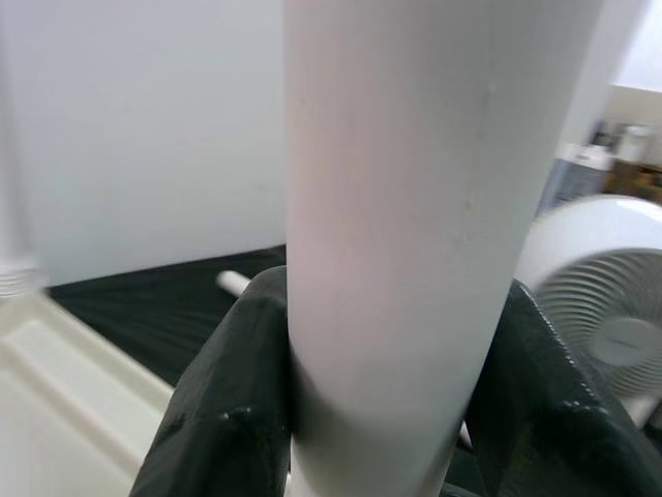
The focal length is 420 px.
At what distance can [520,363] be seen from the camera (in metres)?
0.060

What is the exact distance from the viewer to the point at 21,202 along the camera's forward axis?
0.360 meters

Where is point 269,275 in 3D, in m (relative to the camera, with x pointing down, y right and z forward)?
(0.006, -0.013, 0.078)

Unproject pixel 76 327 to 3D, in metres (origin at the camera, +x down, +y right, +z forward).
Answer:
(0.081, -0.262, 0.409)

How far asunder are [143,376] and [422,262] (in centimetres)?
39.3

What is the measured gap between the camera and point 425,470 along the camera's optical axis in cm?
7.1

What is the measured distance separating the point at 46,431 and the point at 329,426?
35.7 cm

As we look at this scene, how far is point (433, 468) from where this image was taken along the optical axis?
7.2 centimetres

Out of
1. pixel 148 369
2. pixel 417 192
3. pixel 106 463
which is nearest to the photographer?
pixel 417 192

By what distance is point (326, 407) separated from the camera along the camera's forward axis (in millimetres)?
63

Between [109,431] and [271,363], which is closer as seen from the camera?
[271,363]

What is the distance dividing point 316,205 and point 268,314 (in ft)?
0.073

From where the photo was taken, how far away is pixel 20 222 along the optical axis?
36.3 cm

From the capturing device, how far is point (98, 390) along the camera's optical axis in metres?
0.356

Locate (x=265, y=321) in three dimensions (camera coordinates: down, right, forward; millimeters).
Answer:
(12, -11, 66)

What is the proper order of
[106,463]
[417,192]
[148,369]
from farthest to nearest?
[148,369] > [106,463] > [417,192]

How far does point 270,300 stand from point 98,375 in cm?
38.1

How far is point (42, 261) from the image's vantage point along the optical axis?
0.387 m

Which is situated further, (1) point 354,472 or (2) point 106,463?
(2) point 106,463

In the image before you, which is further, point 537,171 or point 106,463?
point 106,463

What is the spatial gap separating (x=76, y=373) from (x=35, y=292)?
0.091 metres

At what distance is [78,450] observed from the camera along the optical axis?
307 mm

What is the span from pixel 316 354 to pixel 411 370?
0.045ft
